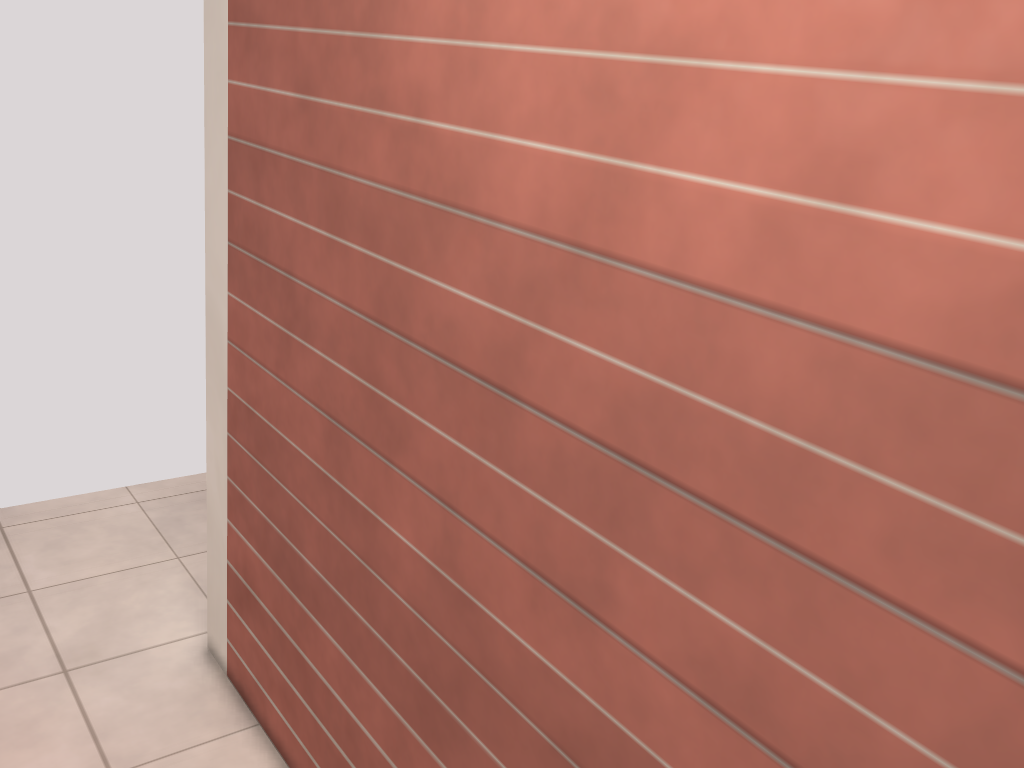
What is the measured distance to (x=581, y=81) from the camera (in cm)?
77.9

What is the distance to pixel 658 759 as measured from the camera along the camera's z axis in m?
0.801

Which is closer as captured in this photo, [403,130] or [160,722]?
[403,130]

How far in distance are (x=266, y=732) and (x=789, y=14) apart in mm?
1404

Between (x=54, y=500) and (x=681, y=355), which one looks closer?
(x=681, y=355)

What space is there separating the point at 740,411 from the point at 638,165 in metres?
0.210

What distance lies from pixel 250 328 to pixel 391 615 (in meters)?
0.516

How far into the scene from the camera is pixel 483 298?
928mm

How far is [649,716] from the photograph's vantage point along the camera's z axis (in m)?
0.804

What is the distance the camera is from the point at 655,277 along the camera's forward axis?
2.420 feet

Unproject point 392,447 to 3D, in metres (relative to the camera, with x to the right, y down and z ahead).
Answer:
(-0.141, 0.075, 1.113)

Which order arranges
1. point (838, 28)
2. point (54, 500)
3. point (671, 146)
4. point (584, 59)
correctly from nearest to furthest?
point (838, 28) → point (671, 146) → point (584, 59) → point (54, 500)

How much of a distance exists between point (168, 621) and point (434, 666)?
97.5 centimetres

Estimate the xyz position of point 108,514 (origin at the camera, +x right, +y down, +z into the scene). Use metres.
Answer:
(-0.959, 0.310, 2.238)

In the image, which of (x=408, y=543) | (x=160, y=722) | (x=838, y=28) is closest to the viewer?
(x=838, y=28)

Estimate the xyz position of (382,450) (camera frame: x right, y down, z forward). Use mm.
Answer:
(-156, 80, 1134)

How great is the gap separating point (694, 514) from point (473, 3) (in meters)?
0.515

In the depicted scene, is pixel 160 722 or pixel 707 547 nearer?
pixel 707 547

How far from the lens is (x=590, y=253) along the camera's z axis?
79.5cm

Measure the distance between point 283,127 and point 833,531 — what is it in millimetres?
918

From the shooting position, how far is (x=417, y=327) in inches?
40.74

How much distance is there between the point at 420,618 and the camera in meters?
1.107

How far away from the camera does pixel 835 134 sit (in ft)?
1.959
